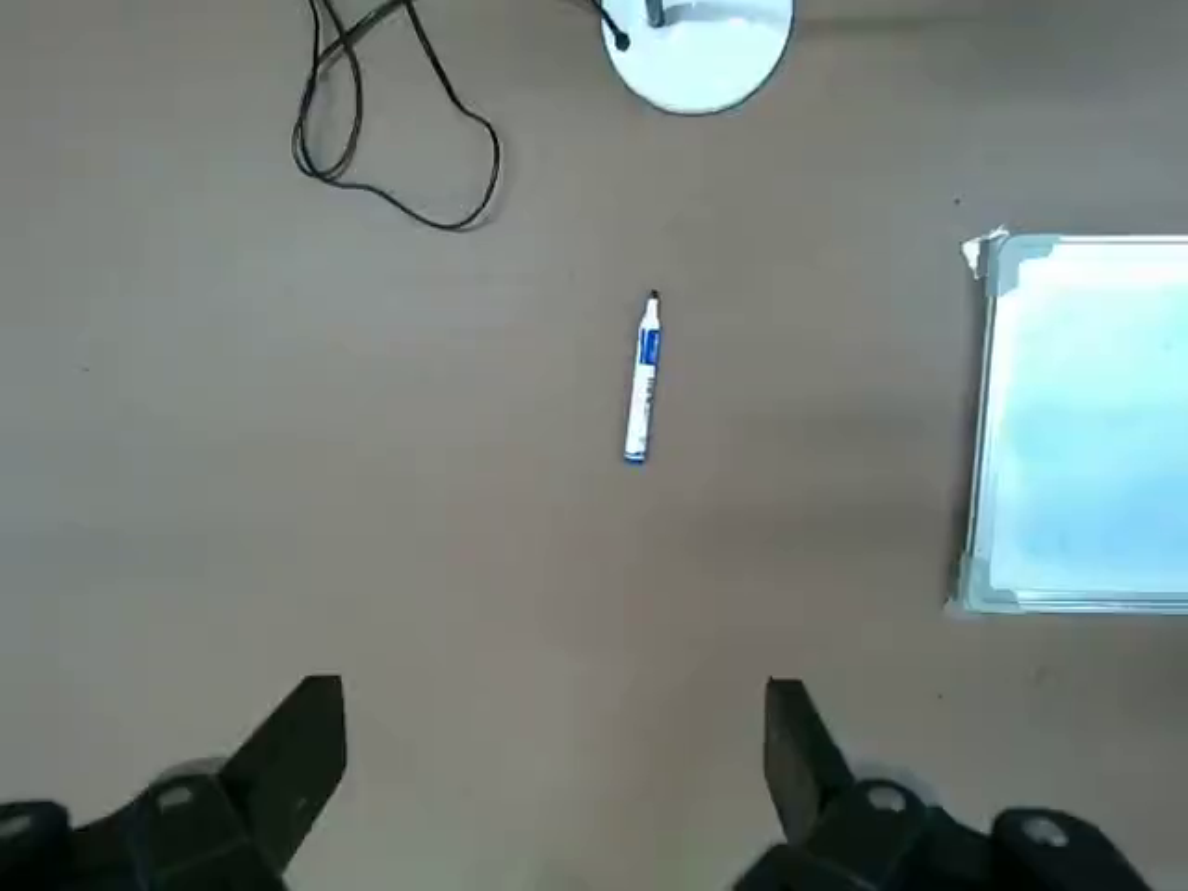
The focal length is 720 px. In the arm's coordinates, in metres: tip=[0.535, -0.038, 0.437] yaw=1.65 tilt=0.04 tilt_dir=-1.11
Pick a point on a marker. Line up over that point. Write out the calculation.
Marker: pixel (650, 325)
Where the gripper would land: (616, 441)
Error right in the picture ≈ 0.027 m
Error up in the picture ≈ 0.092 m
Picture right, in the arm's axes = (cos(yaw), sin(yaw)) = (cos(1.65), sin(1.65)) = (-0.079, 0.997)
Picture up, in the arm's axes = (-sin(yaw), cos(yaw)) = (-0.997, -0.079)
Move = error right × picture right + error up × picture up = 0.027 × (-0.079, 0.997) + 0.092 × (-0.997, -0.079) = (-0.094, 0.020) m
New position = tip + move = (0.535, -0.038) + (-0.094, 0.020) = (0.441, -0.018) m
Length of the move = √((-0.094)² + 0.020²) = 0.096 m
Lined up to begin with (within 0.02 m)? 0.096 ≥ 0.02, so no
